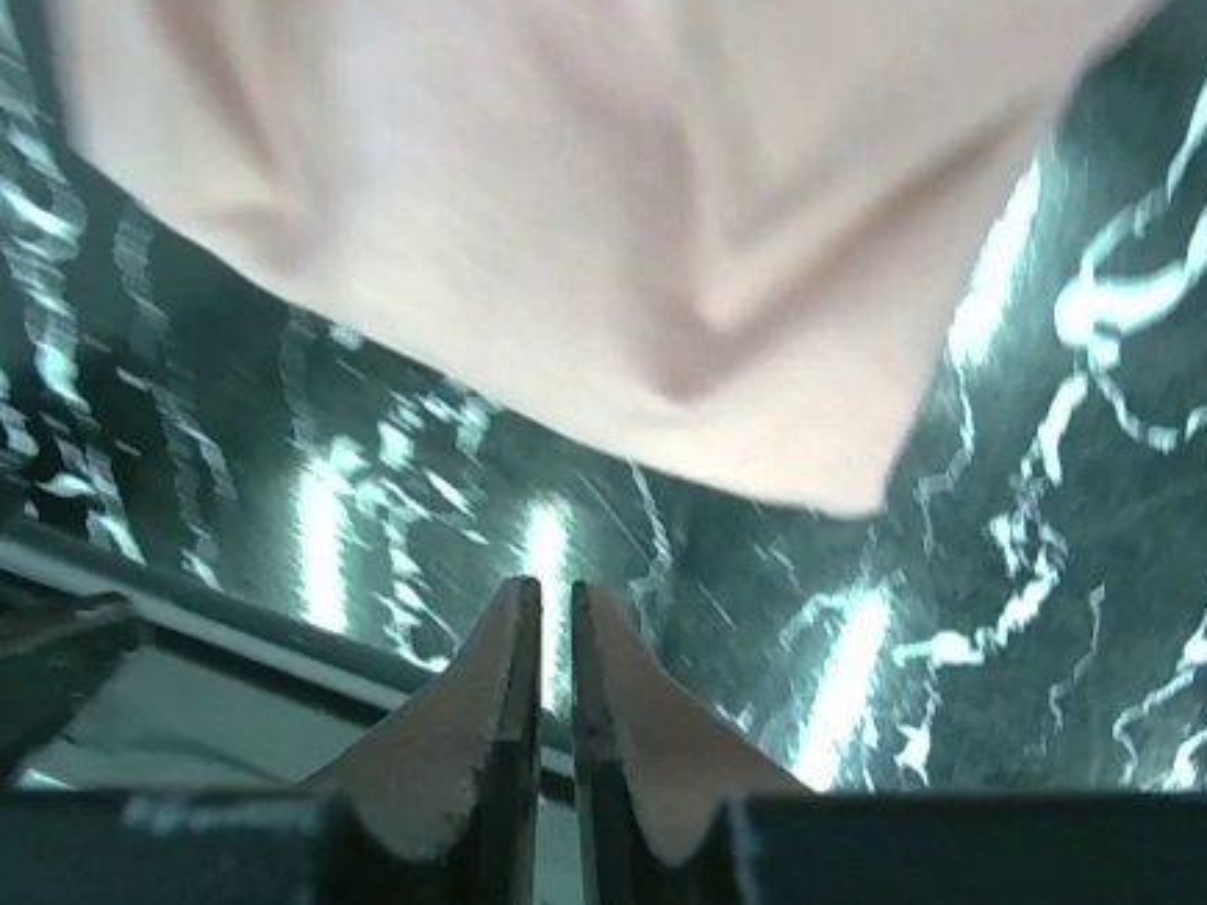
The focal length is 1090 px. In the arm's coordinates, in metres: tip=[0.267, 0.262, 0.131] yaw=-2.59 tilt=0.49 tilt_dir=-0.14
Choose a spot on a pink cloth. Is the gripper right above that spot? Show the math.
Pink cloth: at (631, 101)
Where the gripper would land: (703, 378)
Offset right in the image ~ -0.019 m
Offset up in the image ~ 0.048 m
Image right, in the arm's axes = (cos(yaw), sin(yaw)) = (cos(-2.59), sin(-2.59)) = (-0.852, -0.524)
Image up, in the arm's axes = (-sin(yaw), cos(yaw)) = (0.524, -0.852)
Move = offset right * image right + offset up * image up = -0.019 * (-0.852, -0.524) + 0.048 * (0.524, -0.852) = (0.041, -0.031) m
Target = tip + move = (0.267, 0.262) + (0.041, -0.031) = (0.308, 0.231) m
Distance to move = sqrt(0.041**2 + (-0.031)**2) = 0.051 m
Lined up (within 0.02 m)? 0.051 >= 0.02, so no
